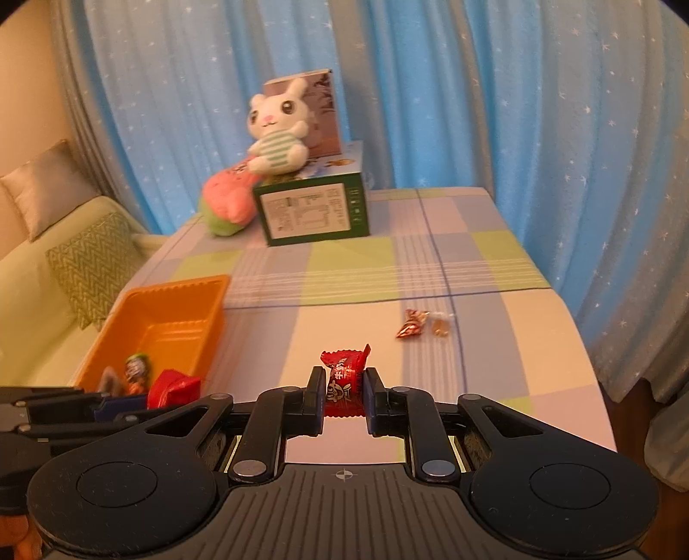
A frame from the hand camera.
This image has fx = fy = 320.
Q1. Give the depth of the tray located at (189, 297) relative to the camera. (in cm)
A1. Looks like 46.3 cm.

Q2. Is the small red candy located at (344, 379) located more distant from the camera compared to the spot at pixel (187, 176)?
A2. No

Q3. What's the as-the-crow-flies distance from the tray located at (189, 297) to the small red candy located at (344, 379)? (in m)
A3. 0.407 m

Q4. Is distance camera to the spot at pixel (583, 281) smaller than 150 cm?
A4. Yes

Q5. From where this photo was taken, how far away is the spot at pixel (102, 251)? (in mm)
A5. About 1046 mm.

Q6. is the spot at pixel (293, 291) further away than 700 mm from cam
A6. No

